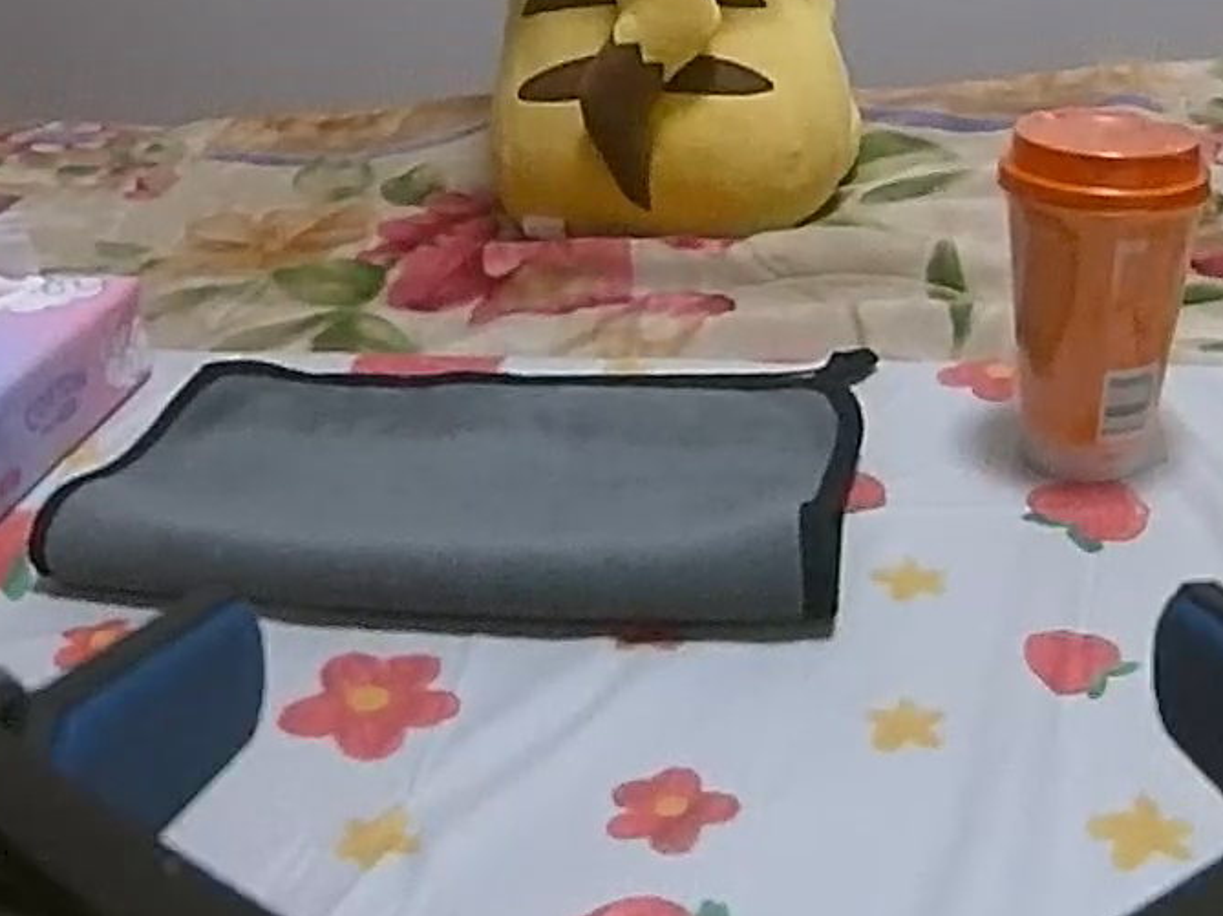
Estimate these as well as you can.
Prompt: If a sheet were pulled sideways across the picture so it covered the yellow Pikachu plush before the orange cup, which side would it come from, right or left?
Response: Left.

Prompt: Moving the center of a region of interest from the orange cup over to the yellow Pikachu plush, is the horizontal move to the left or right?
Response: Left.

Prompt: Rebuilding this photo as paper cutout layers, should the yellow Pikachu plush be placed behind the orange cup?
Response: Yes.

